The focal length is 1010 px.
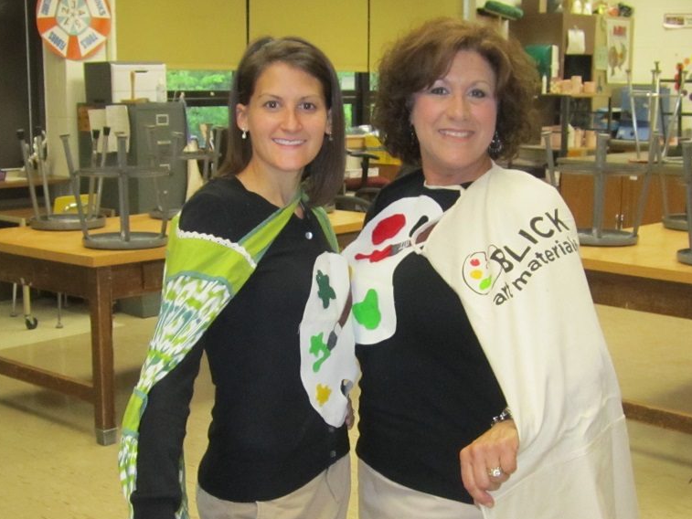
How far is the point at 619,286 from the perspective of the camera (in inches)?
138

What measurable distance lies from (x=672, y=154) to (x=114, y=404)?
4.33 meters

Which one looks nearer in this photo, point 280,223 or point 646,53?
point 280,223

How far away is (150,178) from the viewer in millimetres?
5496

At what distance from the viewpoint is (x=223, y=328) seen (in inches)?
62.4

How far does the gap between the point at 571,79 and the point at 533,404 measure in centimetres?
762

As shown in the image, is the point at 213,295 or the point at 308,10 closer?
the point at 213,295

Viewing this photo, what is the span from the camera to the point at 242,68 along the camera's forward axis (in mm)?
1706

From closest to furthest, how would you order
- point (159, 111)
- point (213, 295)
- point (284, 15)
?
point (213, 295)
point (159, 111)
point (284, 15)

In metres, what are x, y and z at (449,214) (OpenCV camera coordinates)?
(0.16, -0.07, 1.56)

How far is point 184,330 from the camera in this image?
1507 millimetres

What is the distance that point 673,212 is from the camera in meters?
6.12

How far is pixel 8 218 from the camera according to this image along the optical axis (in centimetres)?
533

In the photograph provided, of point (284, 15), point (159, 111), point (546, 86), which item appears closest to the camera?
point (159, 111)

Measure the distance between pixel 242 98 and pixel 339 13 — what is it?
6050mm

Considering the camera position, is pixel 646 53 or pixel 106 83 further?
pixel 646 53

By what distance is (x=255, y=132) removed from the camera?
1.67m

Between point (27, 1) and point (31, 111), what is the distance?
65 cm

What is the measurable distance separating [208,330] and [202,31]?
531 centimetres

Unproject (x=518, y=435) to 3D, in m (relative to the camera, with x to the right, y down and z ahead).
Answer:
(0.24, 0.24, 1.39)

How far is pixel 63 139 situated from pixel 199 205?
243 cm

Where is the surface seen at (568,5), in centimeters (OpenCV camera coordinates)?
(195, -223, 884)

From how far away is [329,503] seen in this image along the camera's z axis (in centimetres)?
170
